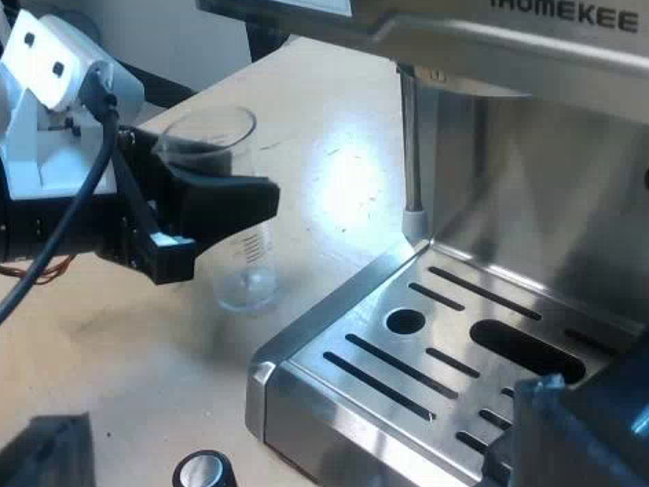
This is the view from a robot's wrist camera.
> depth of point [626, 337]
(Unit: cm)
38.4cm
> How far is the slotted steel drip tray near [431, 351] from where the picture was taken? (Unit: cm)
39.2cm
> Where in the image do you see the brushed-steel espresso machine lettered IHOMEKEE, and how far from the camera (in cm)?
[554, 48], 21.0cm
